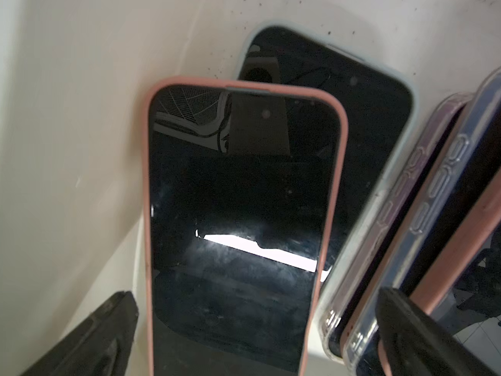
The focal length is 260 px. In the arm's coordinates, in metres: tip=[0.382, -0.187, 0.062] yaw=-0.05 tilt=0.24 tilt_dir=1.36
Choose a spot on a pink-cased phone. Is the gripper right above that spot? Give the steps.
Pink-cased phone: pixel (242, 225)
Spot straight below the gripper: (244, 260)
Offset right in the image ≈ -0.001 m
Offset up in the image ≈ 0.017 m
Image right, in the arm's axes = (cos(yaw), sin(yaw)) = (cos(-0.05), sin(-0.05)) = (0.999, -0.050)
Image up, in the arm's axes = (-sin(yaw), cos(yaw)) = (0.050, 0.999)
Move = offset right · image right + offset up · image up = -0.001 · (0.999, -0.050) + 0.017 · (0.050, 0.999) = (0.000, 0.017) m
Goal = tip + move = (0.382, -0.187) + (0.000, 0.017) = (0.382, -0.170) m
Distance to move = √(0.000² + 0.017²) = 0.017 m
Lined up (within 0.02 m)? 0.017 < 0.02, so yes
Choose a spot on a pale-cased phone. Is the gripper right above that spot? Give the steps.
Pale-cased phone: pixel (365, 114)
Spot straight below the gripper: (244, 260)
Offset right in the image ≈ 0.050 m
Offset up in the image ≈ 0.061 m
Image right, in the arm's axes = (cos(yaw), sin(yaw)) = (cos(-0.05), sin(-0.05)) = (0.999, -0.050)
Image up, in the arm's axes = (-sin(yaw), cos(yaw)) = (0.050, 0.999)
Move = offset right · image right + offset up · image up = 0.050 · (0.999, -0.050) + 0.061 · (0.050, 0.999) = (0.053, 0.058) m
Goal = tip + move = (0.382, -0.187) + (0.053, 0.058) = (0.435, -0.129) m
Distance to move = √(0.053² + 0.058²) = 0.079 m
Lined up (within 0.02 m)? 0.079 ≥ 0.02, so no
